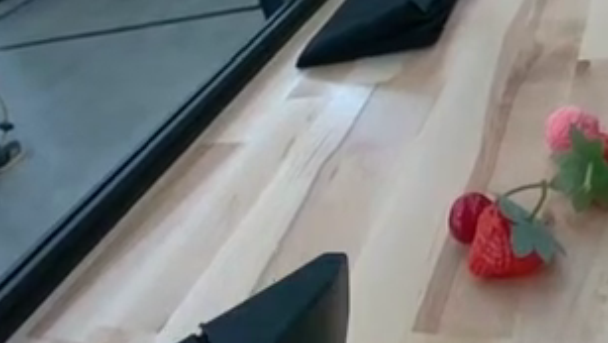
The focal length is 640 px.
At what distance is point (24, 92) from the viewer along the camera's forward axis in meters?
3.555

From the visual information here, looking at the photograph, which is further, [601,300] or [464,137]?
[464,137]

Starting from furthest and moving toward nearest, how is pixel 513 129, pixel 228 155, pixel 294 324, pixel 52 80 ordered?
pixel 52 80, pixel 228 155, pixel 513 129, pixel 294 324

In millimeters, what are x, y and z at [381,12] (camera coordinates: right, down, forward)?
(65, -131, 528)

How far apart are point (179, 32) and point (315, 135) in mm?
3163

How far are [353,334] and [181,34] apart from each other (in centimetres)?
329.7

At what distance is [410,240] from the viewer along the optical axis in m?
0.323

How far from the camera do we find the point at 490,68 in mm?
435

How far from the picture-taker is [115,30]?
3867mm

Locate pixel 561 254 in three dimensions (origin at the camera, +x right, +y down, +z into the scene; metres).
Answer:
(0.115, 0.038, 0.273)

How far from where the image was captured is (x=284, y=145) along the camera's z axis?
45.4cm

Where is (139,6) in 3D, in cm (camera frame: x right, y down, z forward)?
(-94.2, -97.7, 407.6)

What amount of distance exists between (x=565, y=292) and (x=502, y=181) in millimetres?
89

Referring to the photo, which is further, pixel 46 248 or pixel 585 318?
pixel 46 248

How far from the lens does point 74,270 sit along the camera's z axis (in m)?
0.421

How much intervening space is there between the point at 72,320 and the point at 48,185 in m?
2.403

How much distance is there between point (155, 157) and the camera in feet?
1.595

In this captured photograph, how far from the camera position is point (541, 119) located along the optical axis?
361 millimetres

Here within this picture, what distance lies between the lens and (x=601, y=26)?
0.424m

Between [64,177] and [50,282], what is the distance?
2.345 m

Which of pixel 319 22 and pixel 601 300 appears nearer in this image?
pixel 601 300

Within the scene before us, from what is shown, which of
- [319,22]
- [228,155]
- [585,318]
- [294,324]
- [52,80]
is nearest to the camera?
[294,324]

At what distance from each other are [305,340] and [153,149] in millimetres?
420
